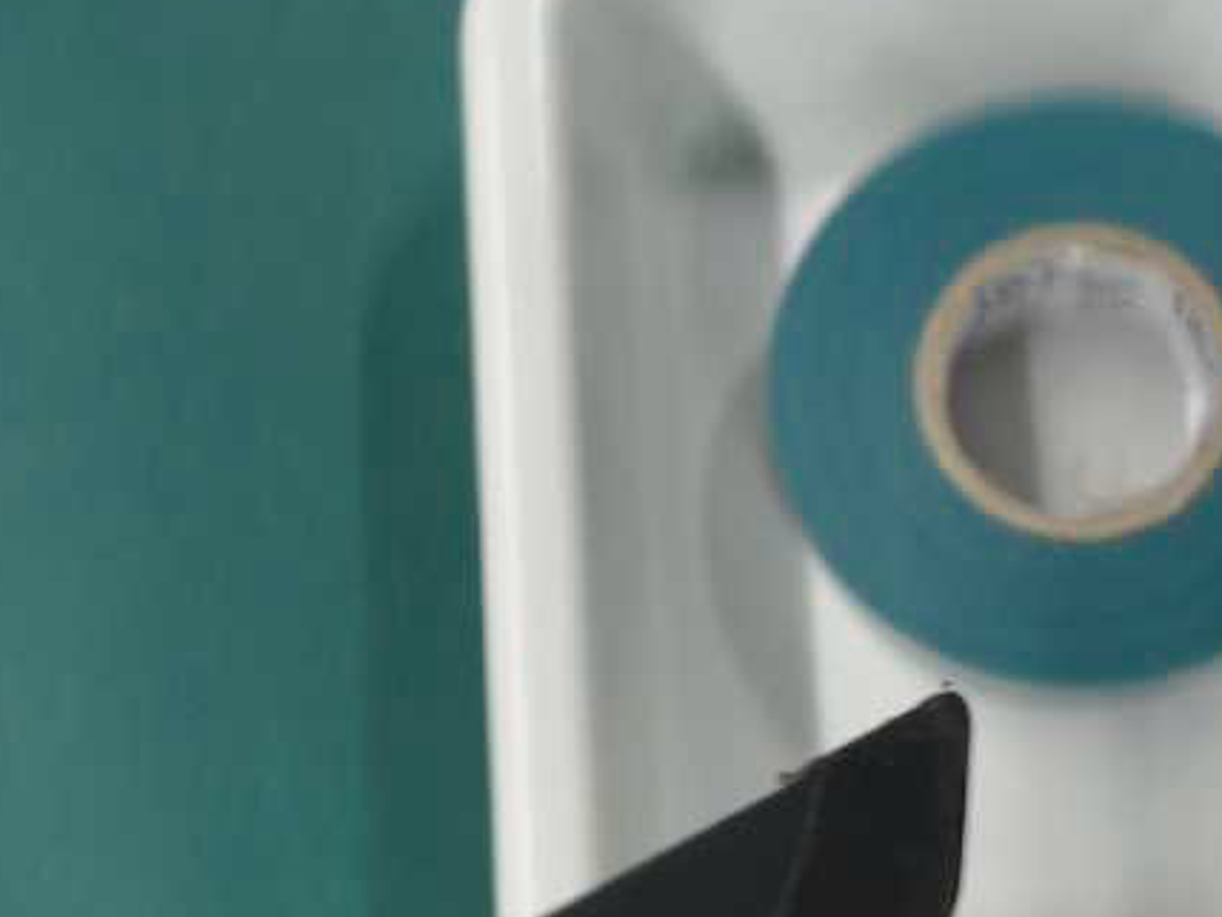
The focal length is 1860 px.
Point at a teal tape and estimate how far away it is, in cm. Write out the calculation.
Position in the image: (1012, 601)
Endpoints: (1082, 101), (1082, 681)
Size in pixels = 681 - 101 = 580 px
Actual size ≈ 7.1 cm
Distance = focal length × actual size / size in pixels = 1860 × 7.1 / 580 = 22.8 cm
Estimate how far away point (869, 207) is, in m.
0.219
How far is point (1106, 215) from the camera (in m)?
0.222
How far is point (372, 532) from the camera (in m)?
0.223
